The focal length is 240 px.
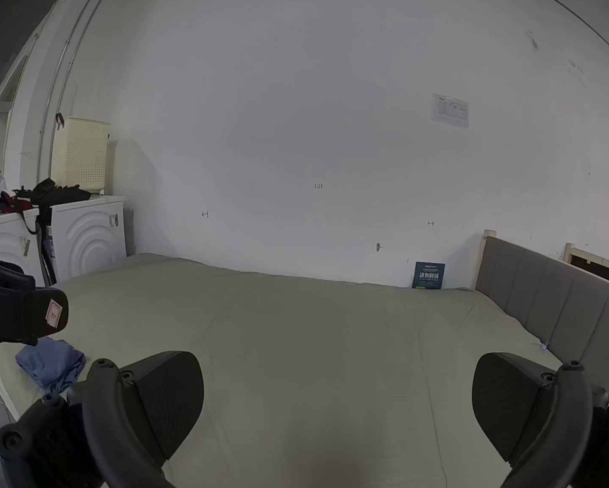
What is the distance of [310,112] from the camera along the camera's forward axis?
112.6cm

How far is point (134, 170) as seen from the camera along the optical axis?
4.438 feet

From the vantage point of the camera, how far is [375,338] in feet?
2.28

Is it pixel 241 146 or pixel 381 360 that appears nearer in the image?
pixel 381 360

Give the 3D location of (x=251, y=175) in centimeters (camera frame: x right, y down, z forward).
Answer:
(-28.8, -36.1, 123.6)

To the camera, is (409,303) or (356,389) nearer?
(356,389)

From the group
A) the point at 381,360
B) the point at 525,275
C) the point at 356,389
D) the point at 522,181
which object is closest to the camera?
the point at 356,389

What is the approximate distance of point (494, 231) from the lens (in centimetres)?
102.1

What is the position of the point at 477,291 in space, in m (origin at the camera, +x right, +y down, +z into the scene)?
(0.880, 0.255, 1.011)

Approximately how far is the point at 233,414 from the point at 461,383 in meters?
0.55

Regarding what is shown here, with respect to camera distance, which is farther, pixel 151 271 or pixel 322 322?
pixel 151 271

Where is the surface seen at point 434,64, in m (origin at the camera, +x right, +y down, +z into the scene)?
(0.679, -1.004, 0.954)

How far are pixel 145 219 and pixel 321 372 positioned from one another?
1471 millimetres

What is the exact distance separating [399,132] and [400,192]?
31.3 centimetres

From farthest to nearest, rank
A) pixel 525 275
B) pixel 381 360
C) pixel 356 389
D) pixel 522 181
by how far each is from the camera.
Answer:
pixel 522 181
pixel 525 275
pixel 381 360
pixel 356 389

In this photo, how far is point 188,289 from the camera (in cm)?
93.5

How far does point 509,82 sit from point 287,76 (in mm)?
1352

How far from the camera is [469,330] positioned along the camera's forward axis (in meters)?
0.69

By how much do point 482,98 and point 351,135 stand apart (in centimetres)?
83.0

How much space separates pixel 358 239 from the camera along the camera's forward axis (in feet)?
4.00

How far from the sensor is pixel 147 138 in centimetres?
129.4

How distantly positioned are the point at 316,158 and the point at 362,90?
44.3 centimetres

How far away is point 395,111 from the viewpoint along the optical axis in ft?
3.47
